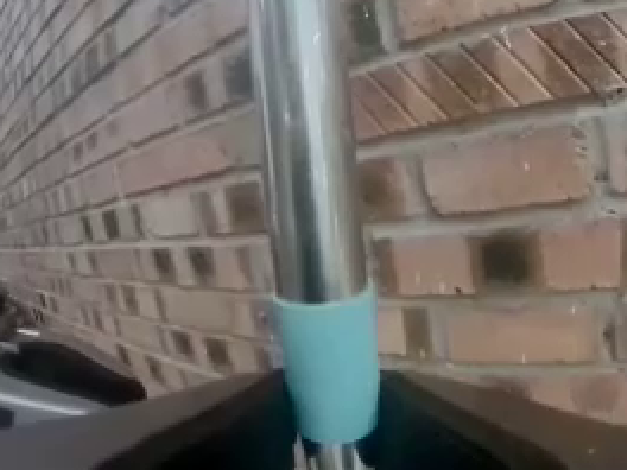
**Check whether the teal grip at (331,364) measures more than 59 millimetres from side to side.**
No

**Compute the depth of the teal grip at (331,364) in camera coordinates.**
8.5 centimetres

